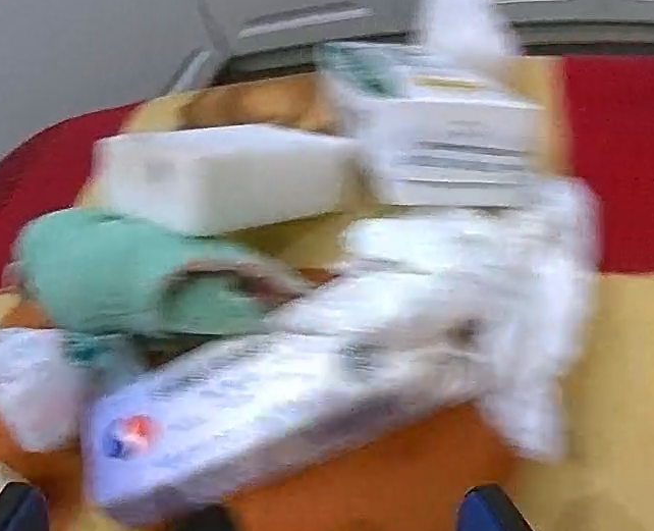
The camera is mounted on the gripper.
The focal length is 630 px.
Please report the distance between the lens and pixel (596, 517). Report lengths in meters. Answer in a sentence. The estimated depth of pixel (596, 517) from the camera is 0.15 m.
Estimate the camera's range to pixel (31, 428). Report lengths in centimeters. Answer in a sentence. Relative to the camera, pixel (31, 428) sits at a depth of 19 cm.
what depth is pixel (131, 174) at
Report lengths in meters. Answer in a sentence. From the viewpoint of this photo, pixel (131, 174) is 0.21 m away.
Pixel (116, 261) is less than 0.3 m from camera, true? yes
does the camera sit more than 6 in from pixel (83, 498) yes
